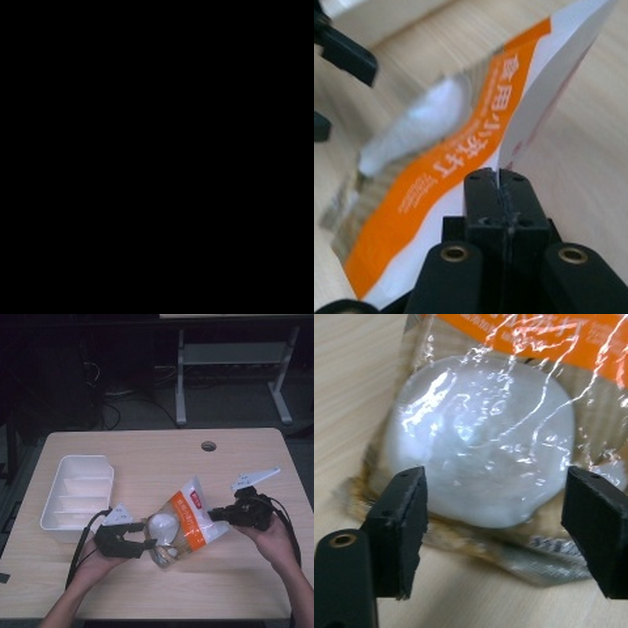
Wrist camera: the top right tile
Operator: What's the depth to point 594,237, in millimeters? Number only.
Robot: 201
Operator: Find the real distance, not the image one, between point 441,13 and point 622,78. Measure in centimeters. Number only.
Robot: 18.3
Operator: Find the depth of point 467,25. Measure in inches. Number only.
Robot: 13.0
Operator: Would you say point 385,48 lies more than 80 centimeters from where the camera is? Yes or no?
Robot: No
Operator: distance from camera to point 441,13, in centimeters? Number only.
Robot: 34.6
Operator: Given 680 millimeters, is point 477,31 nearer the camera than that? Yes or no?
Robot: Yes
